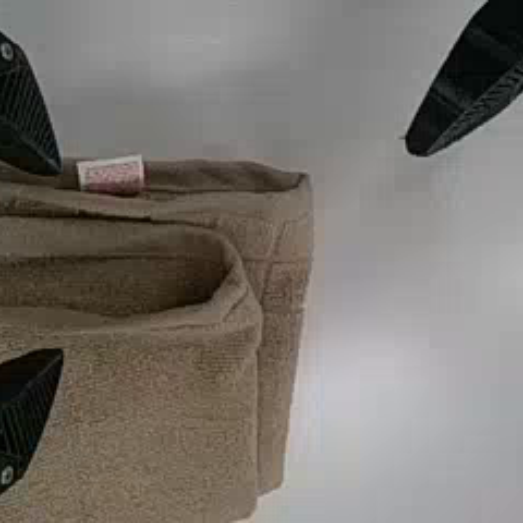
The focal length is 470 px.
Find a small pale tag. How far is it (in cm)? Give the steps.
Location: (107, 177)
Edge pixels: (79, 181), (141, 174)
Size in the image = √((141 − 79)² + (181 − 174)²) = 62 px
Real size ≈ 2.8 cm
Depth = focal length × real size ÷ size in the image = 470 × 2.8 ÷ 62 = 21.2 cm
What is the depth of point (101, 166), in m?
0.213
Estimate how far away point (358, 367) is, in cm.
33.1
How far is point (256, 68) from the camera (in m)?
0.259
